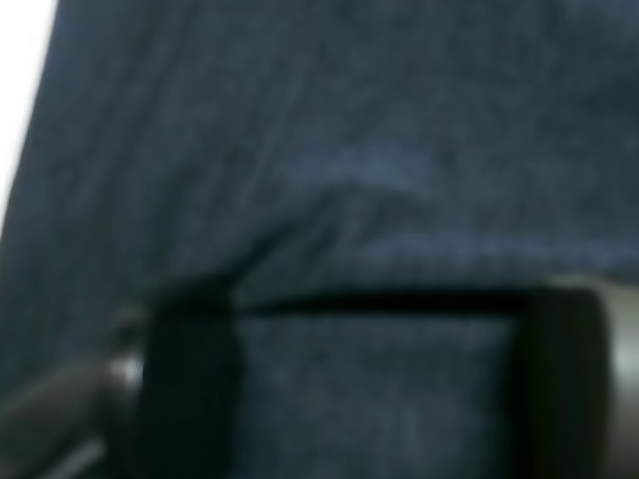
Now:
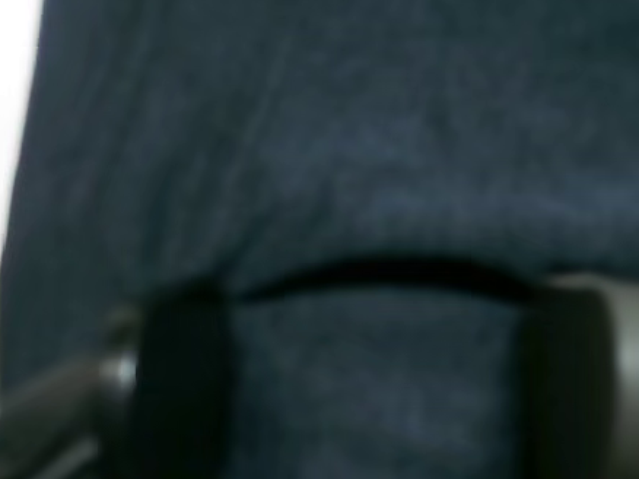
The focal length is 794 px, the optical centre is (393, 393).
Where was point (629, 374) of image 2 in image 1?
moved
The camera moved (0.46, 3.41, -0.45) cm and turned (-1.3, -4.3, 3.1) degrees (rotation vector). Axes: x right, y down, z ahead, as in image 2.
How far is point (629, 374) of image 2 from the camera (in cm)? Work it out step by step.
In image 1: it moved, so can't triangulate
Depth ≈ 8.0 cm
